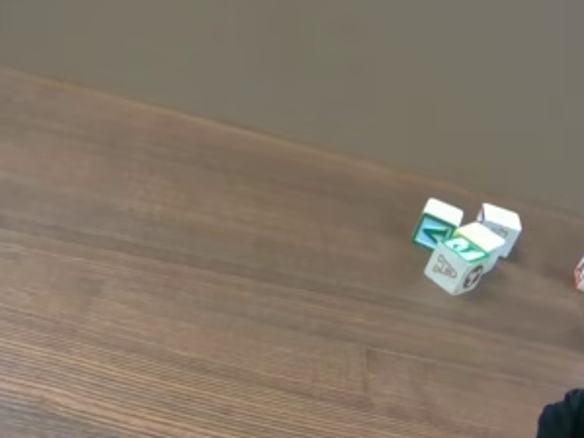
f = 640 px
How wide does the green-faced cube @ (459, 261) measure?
37 mm
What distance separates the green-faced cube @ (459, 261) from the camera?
450 mm
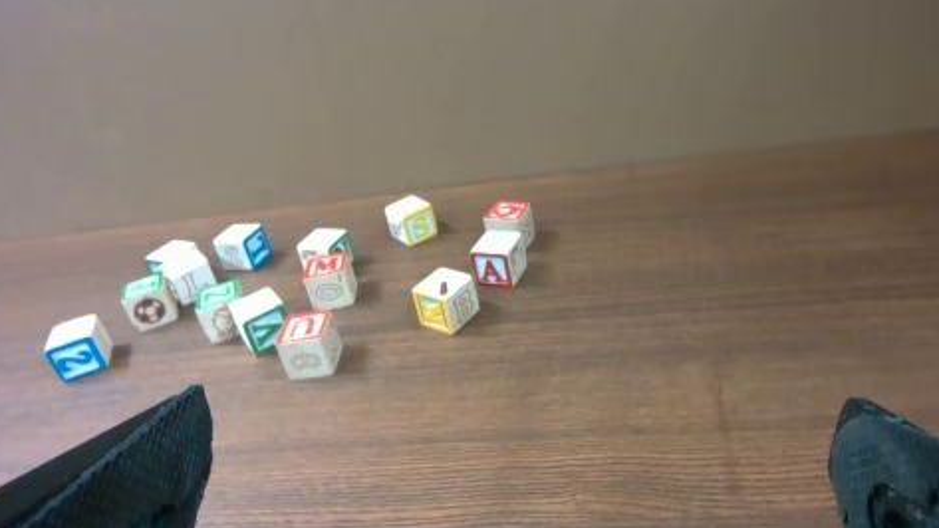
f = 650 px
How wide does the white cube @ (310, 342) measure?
39 mm
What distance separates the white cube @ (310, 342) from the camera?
396 mm
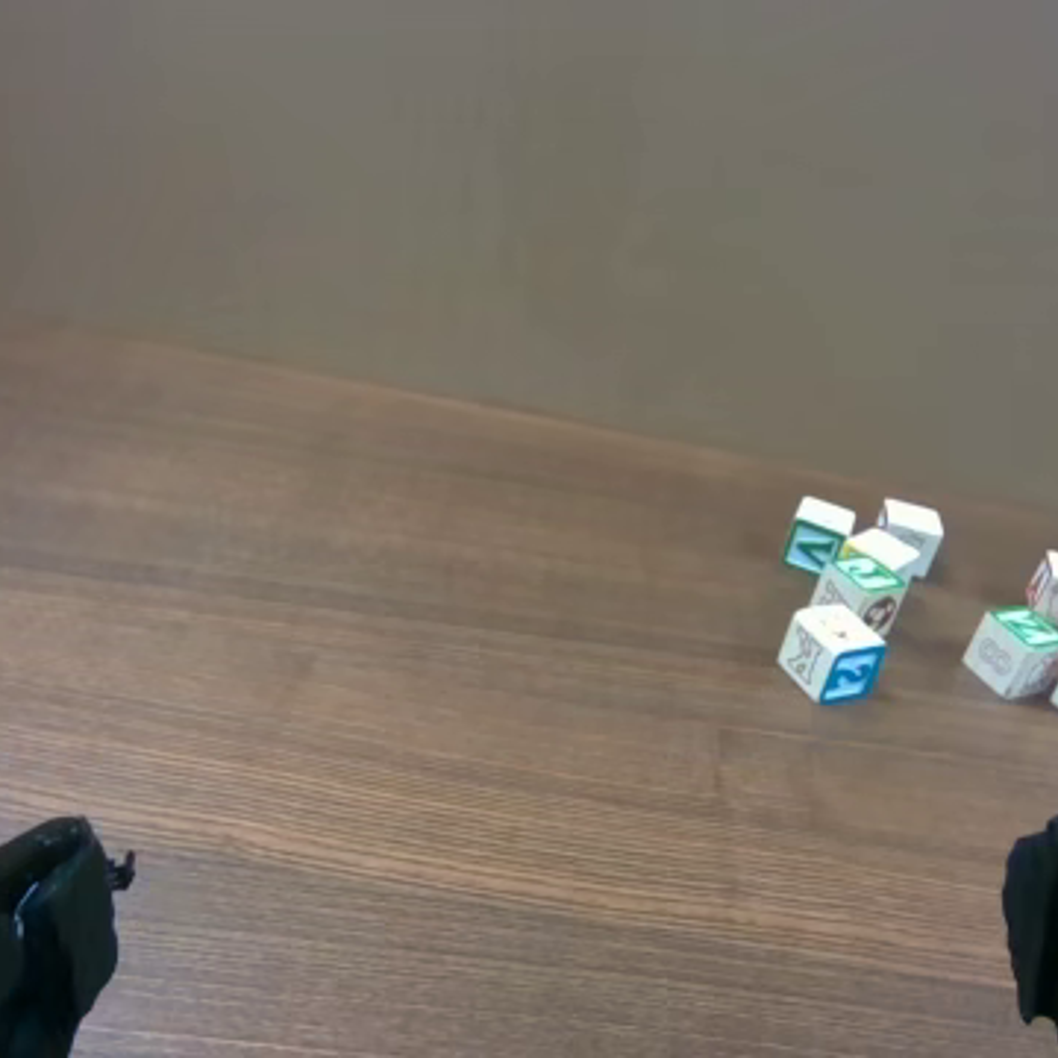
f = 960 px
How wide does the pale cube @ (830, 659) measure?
47 mm
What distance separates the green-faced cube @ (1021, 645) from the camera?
436 mm
